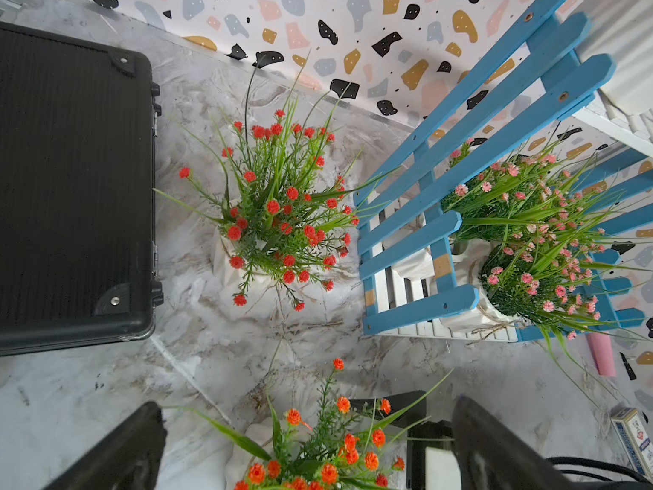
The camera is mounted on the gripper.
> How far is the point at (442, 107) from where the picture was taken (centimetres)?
Roughly 31.4 cm.
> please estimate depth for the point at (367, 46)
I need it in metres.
Maybe 0.486 m.
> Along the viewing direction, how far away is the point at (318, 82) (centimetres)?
Around 52.9 cm.
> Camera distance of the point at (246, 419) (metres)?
The point at (246, 419) sits about 0.287 m away.
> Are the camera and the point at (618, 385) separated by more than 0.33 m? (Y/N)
Y.
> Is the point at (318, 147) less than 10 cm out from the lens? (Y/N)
N.
